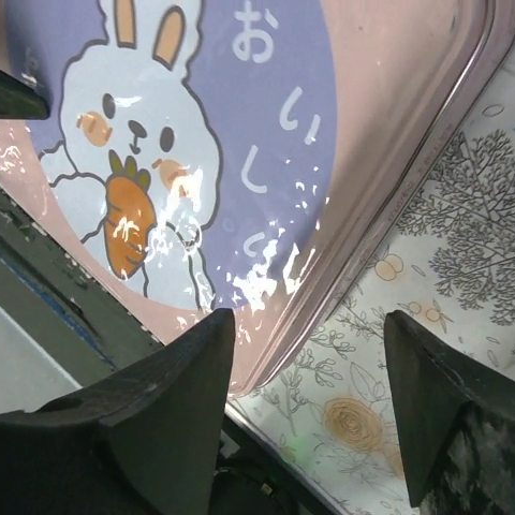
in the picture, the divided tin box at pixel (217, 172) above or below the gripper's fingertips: above
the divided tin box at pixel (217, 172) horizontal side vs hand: left
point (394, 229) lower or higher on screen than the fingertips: higher
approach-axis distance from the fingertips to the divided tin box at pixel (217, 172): 0.047 metres
